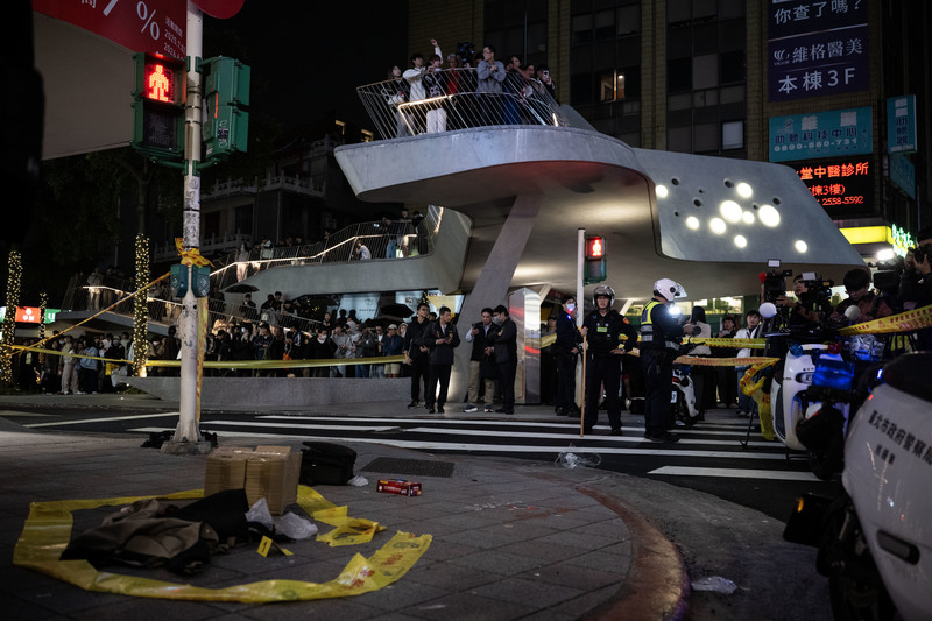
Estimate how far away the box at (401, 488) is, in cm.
471.3
